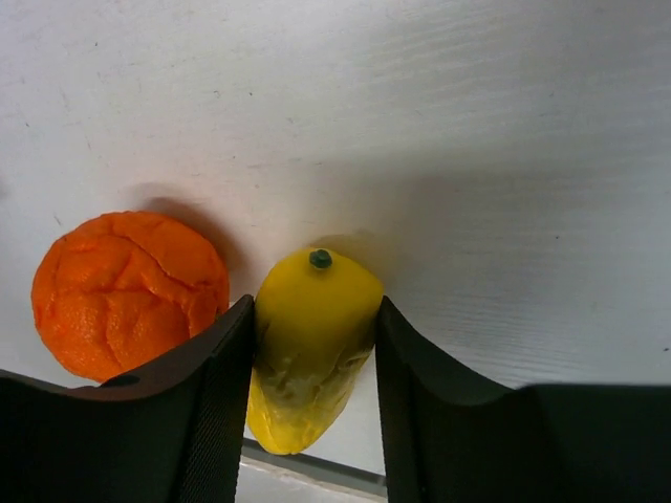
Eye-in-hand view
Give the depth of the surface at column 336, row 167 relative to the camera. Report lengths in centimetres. 12.4 centimetres
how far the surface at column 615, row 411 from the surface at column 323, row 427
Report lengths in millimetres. 128 millimetres
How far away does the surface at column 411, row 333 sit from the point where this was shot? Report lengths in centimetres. 10.5 centimetres
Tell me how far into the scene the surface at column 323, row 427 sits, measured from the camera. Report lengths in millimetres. 148 millimetres
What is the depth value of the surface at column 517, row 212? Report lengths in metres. 0.112 metres
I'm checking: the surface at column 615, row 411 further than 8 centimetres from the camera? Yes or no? No
